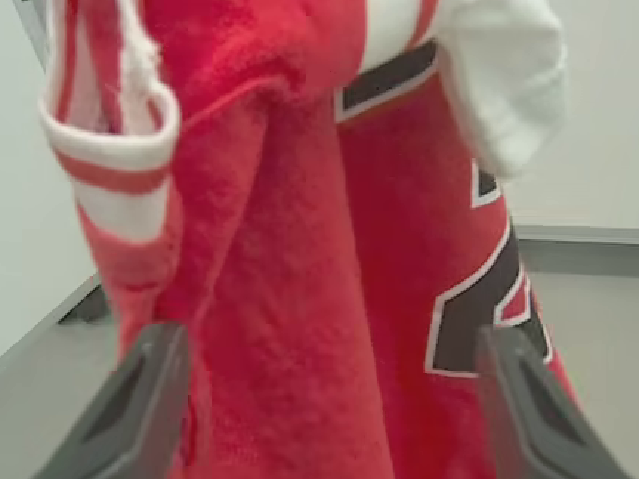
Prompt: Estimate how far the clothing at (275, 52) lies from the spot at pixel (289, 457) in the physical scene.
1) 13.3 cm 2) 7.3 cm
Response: 2

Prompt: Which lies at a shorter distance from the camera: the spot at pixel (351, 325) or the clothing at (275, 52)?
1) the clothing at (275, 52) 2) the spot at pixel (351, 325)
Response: 1

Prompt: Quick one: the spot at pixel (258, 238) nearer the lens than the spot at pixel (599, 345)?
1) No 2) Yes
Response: 2

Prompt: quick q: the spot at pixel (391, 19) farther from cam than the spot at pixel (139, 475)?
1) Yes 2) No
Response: 1

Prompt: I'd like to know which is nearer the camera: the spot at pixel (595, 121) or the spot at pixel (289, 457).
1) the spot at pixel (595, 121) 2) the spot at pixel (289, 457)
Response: 2

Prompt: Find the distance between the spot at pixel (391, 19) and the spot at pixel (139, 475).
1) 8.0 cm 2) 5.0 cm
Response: 1

